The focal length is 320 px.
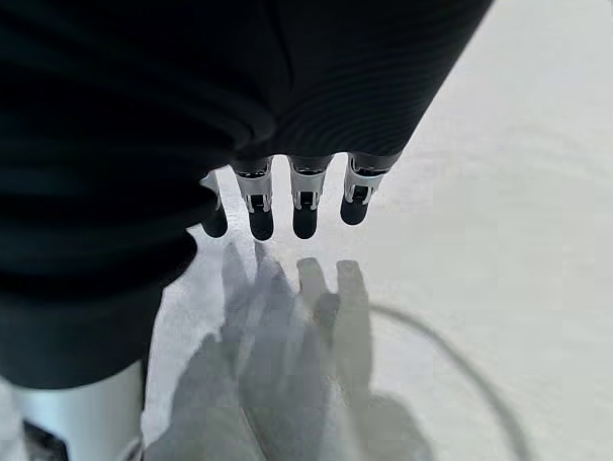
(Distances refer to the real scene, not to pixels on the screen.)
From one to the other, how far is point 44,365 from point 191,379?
0.12 meters

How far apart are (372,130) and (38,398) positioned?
0.09m

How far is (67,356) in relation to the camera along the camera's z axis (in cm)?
5.9

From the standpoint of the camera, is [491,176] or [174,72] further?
[491,176]

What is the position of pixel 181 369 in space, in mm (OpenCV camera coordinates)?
(-67, 75, 166)

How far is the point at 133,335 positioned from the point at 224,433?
0.416 ft

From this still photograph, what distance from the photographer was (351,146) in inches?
3.41

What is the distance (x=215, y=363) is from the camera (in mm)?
175

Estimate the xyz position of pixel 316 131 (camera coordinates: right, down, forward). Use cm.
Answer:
(0.2, -2.5, 8.2)

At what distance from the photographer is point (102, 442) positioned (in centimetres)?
6.4

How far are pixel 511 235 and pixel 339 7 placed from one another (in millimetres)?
225

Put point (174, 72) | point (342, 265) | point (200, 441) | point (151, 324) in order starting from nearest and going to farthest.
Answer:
point (174, 72)
point (151, 324)
point (200, 441)
point (342, 265)

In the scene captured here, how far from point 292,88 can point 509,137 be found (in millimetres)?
268

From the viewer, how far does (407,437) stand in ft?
0.51

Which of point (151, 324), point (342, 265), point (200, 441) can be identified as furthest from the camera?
point (342, 265)

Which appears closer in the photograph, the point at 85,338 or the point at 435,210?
the point at 85,338

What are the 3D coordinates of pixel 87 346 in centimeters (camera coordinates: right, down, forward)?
(-4.3, 2.3, 6.0)

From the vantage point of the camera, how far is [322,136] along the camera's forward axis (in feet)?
0.27

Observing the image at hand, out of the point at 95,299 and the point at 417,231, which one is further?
the point at 417,231

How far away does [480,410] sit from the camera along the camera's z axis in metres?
0.17

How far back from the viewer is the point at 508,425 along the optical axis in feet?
0.53

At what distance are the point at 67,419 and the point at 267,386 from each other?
13.6 centimetres

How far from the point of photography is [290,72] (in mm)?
63
